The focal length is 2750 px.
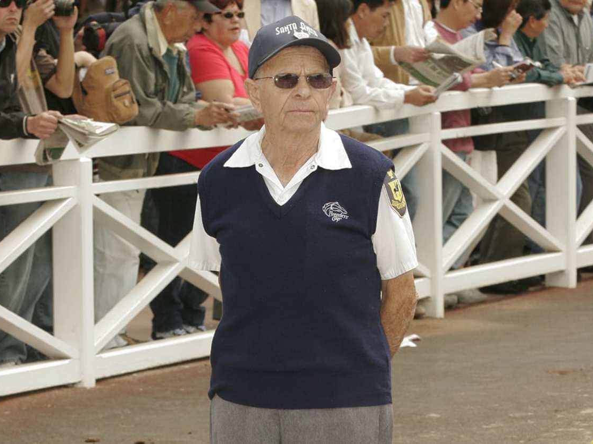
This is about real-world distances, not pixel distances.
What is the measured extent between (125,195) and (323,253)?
848 cm

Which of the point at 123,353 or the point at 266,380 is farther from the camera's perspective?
the point at 123,353

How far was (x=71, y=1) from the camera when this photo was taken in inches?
544

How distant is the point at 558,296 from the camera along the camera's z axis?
19.7 metres

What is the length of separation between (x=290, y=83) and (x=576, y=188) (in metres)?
14.7

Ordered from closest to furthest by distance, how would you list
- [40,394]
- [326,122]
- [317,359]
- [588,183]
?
[317,359] → [40,394] → [326,122] → [588,183]

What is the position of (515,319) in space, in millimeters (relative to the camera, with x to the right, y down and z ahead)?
(1419, 637, 17828)

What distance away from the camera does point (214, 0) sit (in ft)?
51.3

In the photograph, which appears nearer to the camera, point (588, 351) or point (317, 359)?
point (317, 359)

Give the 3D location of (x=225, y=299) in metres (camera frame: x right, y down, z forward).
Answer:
(-0.18, 0.19, 6.86)

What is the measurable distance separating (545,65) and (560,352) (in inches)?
192

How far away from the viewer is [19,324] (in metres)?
13.4

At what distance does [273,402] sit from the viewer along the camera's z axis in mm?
6609

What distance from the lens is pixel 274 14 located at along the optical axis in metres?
17.3

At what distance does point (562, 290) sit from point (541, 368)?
5.42m

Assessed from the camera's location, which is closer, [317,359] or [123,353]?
[317,359]

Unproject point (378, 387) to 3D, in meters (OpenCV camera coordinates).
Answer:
(0.20, 0.40, 6.69)

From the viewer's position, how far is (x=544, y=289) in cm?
2041

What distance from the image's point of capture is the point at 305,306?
6.57 metres

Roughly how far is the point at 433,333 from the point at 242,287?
411 inches

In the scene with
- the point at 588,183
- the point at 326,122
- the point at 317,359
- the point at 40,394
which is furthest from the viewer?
the point at 588,183

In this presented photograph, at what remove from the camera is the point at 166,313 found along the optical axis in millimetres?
15891

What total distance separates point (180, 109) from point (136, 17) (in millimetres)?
777
